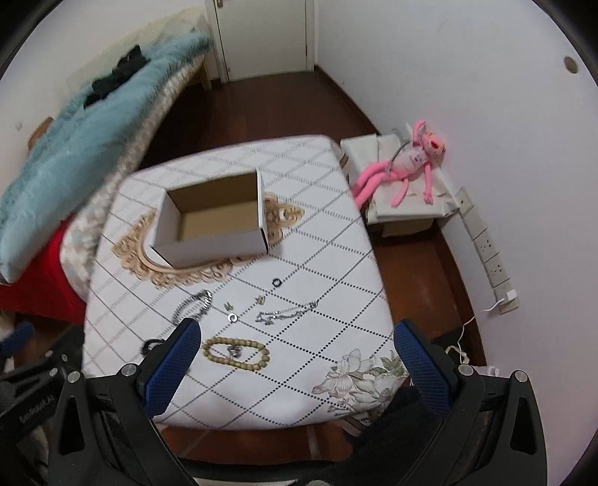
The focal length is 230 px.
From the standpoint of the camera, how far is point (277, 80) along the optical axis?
5.535ft

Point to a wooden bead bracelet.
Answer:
[236,353]

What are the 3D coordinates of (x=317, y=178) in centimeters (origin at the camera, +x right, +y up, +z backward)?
(4.1, 15.0, -44.3)

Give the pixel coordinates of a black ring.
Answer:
[277,282]

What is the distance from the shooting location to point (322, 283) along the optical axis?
1.130 feet

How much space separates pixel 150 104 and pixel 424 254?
129.7 centimetres

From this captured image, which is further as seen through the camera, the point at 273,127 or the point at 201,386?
the point at 273,127

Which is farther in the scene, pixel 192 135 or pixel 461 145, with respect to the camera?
pixel 192 135

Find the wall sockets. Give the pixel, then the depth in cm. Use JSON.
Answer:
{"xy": [486, 247], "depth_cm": 55.7}

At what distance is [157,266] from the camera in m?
0.364

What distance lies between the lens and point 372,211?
718mm

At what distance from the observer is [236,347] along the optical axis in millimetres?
302

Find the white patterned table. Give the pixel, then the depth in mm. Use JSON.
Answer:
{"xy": [336, 262], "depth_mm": 360}

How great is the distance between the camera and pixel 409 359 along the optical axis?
3.53 inches

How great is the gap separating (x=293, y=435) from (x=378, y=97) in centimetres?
154.1

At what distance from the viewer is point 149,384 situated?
5.9 cm

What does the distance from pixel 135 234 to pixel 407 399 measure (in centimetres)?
58.0

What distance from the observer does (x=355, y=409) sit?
258 mm

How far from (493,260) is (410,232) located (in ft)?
1.126

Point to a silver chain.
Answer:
(286,314)

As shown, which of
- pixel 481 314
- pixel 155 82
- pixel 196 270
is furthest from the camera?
pixel 155 82

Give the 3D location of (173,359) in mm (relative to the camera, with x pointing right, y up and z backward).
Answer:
(-51, -43, -78)

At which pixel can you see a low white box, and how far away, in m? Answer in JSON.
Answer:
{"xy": [396, 209], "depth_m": 0.703}
